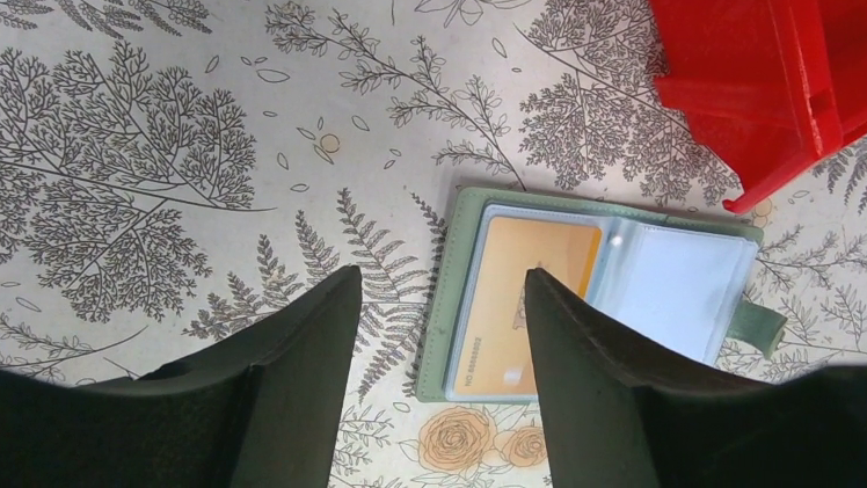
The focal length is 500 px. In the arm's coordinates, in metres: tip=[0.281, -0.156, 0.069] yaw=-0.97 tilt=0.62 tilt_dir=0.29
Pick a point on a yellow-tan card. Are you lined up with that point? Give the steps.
Yellow-tan card: at (529, 244)
Going straight down, the gripper lands at: (412, 216)
Error right in the picture ≈ 0.049 m
Error up in the picture ≈ -0.012 m
Picture right, in the arm's axes = (cos(yaw), sin(yaw)) = (cos(-0.97), sin(-0.97)) = (0.565, -0.825)
Picture up, in the arm's axes = (-sin(yaw), cos(yaw)) = (0.825, 0.565)
Move = error right * picture right + error up * picture up = 0.049 * (0.565, -0.825) + (-0.012) * (0.825, 0.565) = (0.018, -0.047) m
Goal = tip + move = (0.281, -0.156) + (0.018, -0.047) = (0.299, -0.203) m
Distance to move = sqrt(0.018^2 + (-0.047)^2) = 0.050 m
Lined up (within 0.02 m)? 0.050 >= 0.02, so no
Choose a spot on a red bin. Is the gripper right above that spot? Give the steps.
Red bin: at (798, 12)
Going straight down, the gripper lands at: (412, 216)
Error right in the picture ≈ 0.094 m
Error up in the picture ≈ 0.076 m
Picture right, in the arm's axes = (cos(yaw), sin(yaw)) = (cos(-0.97), sin(-0.97)) = (0.565, -0.825)
Picture up, in the arm's axes = (-sin(yaw), cos(yaw)) = (0.825, 0.565)
Move = error right * picture right + error up * picture up = 0.094 * (0.565, -0.825) + 0.076 * (0.825, 0.565) = (0.116, -0.035) m
Goal = tip + move = (0.281, -0.156) + (0.116, -0.035) = (0.397, -0.191) m
Distance to move = sqrt(0.116^2 + (-0.035)^2) = 0.121 m
Lined up (within 0.02 m)? 0.121 >= 0.02, so no
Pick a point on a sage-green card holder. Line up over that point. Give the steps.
Sage-green card holder: at (753, 328)
Going straight down, the gripper lands at: (412, 216)
Error right in the picture ≈ 0.168 m
Error up in the picture ≈ -0.063 m
Picture right, in the arm's axes = (cos(yaw), sin(yaw)) = (cos(-0.97), sin(-0.97)) = (0.565, -0.825)
Picture up, in the arm's axes = (-sin(yaw), cos(yaw)) = (0.825, 0.565)
Move = error right * picture right + error up * picture up = 0.168 * (0.565, -0.825) + (-0.063) * (0.825, 0.565) = (0.043, -0.174) m
Goal = tip + move = (0.281, -0.156) + (0.043, -0.174) = (0.324, -0.330) m
Distance to move = sqrt(0.043^2 + (-0.174)^2) = 0.179 m
Lined up before moving (within 0.02 m)? 0.179 >= 0.02, so no
